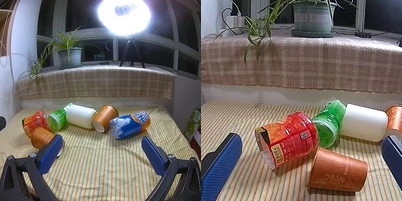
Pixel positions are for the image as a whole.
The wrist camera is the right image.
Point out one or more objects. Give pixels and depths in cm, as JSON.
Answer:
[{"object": "green jar", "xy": [329, 122], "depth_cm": 32.5}, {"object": "orange paper cup", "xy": [337, 172], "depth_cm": 22.2}, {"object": "plaid-covered sill", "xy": [329, 62], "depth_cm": 43.4}, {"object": "red can", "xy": [289, 138], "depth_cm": 27.1}, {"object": "potted plant", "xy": [312, 16], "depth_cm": 47.0}, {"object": "white cup", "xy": [364, 122], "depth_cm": 33.5}]

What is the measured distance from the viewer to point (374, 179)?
26.1cm

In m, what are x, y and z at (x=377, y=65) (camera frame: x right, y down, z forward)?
(0.211, -0.094, 0.423)

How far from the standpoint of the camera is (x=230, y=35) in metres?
0.585

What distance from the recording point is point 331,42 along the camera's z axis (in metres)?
0.422

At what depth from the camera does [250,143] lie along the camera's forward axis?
0.352m

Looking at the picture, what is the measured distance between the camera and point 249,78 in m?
0.471

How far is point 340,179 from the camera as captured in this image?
220 millimetres

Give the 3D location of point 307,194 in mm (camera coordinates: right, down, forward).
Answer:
(7, 154, 242)

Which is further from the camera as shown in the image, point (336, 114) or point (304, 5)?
point (304, 5)

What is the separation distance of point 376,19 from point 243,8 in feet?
3.126

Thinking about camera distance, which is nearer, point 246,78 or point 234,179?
point 234,179

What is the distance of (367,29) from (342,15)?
0.676 feet

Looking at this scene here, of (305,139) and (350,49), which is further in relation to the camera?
(350,49)

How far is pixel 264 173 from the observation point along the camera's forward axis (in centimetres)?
28.1

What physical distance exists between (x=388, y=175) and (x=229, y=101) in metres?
0.494

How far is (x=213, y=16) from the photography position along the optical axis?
52.6 cm

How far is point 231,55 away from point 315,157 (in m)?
0.372
